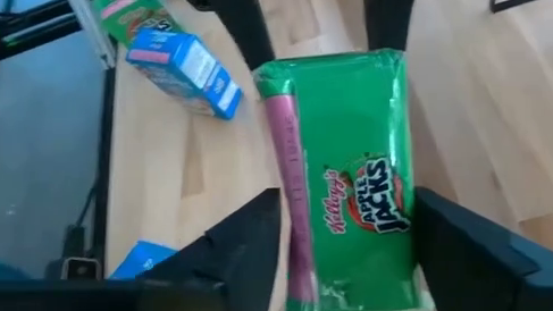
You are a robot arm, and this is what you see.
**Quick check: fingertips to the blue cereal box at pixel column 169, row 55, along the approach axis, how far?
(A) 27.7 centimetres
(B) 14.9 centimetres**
A

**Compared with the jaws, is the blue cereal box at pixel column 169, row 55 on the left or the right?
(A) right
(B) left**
B

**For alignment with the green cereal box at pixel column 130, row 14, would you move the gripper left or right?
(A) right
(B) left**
B

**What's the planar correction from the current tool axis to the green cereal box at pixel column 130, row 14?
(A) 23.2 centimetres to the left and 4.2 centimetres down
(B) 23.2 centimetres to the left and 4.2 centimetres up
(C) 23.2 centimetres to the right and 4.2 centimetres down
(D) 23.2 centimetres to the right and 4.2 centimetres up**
B

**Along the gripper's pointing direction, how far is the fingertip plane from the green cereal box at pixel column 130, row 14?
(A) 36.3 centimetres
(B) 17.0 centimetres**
A

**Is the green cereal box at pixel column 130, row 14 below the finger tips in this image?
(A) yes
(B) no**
B

